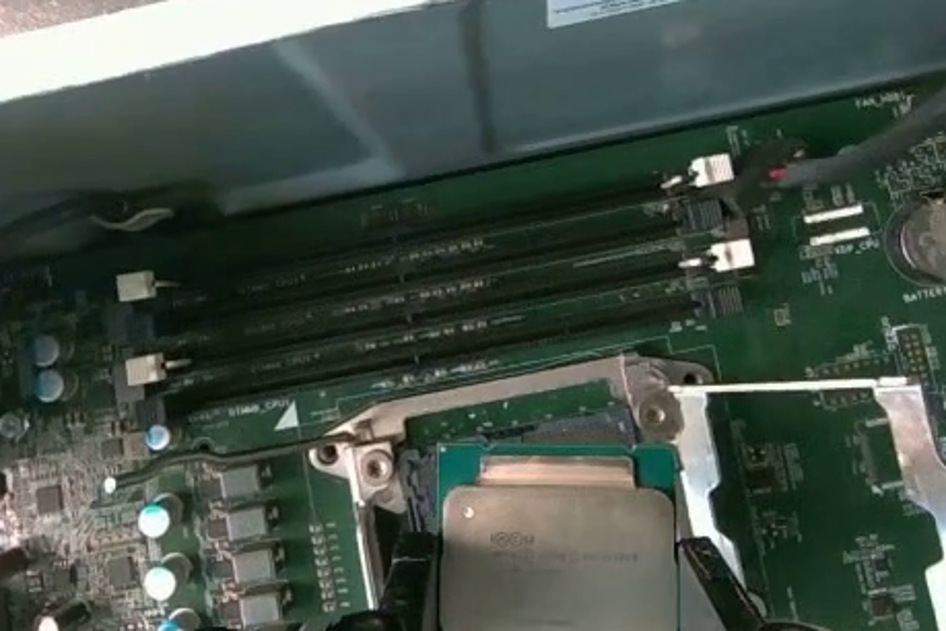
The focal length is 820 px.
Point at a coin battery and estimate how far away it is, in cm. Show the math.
Pixel: (940, 240)
Edge pixels: (937, 201), (937, 281)
Span in pixels = 281 - 201 = 80 px
Real span ≈ 2.1 cm
Distance from the camera = focal length · real span / span in pixels = 820 · 2.1 / 80 = 21.5 cm
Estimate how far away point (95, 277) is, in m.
0.22
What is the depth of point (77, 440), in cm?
21.4
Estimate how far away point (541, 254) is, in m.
0.21
